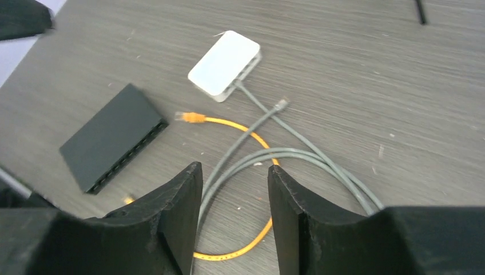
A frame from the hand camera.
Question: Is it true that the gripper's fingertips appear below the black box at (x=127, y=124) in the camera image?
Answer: yes

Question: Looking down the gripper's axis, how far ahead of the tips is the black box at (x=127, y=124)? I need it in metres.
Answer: 0.181 metres

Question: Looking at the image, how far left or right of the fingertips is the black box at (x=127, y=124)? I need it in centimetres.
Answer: left 16.9 centimetres

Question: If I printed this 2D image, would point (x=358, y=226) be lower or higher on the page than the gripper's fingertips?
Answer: lower

